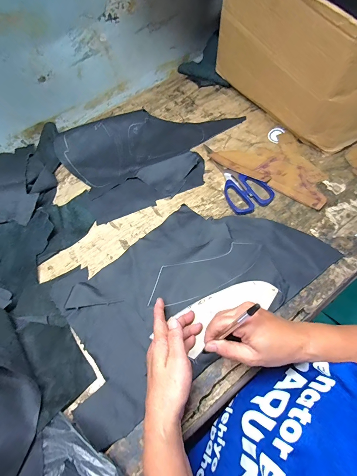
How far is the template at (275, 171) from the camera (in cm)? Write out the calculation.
Edge pixels: (211, 152), (324, 205)
Physical span ~ 24.9 cm
Apparent span = sqrt((324 - 211)**2 + (205 - 152)**2) = 125 px
Focal length ~ 260 px
Distance from the camera = focal length * physical span / apparent span = 260 * 24.9 / 125 = 51.8 cm
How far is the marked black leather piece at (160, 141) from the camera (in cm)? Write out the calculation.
Edge pixels: (68, 170), (244, 117)
Physical span ~ 40.2 cm
Apparent span = sqrt((244 - 68)**2 + (170 - 117)**2) = 184 px
Distance from the camera = focal length * physical span / apparent span = 260 * 40.2 / 184 = 56.8 cm
